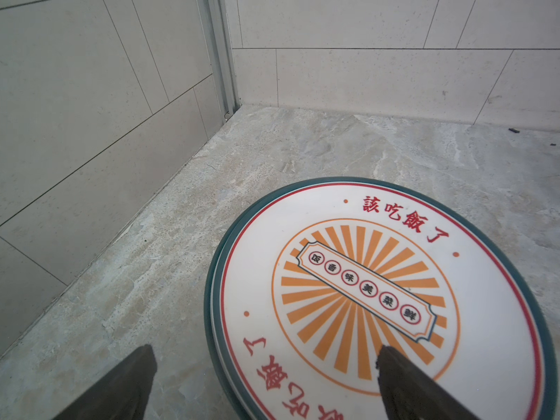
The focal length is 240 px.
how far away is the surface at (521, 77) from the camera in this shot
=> About 331 millimetres
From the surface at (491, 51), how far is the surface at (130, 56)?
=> About 447 millimetres
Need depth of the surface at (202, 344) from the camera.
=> About 160 millimetres
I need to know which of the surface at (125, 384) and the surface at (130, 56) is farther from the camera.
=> The surface at (130, 56)
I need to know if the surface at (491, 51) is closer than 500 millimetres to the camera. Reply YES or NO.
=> YES
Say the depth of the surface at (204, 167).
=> About 305 millimetres
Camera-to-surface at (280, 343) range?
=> About 130 millimetres
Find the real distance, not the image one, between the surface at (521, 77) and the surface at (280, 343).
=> About 431 millimetres
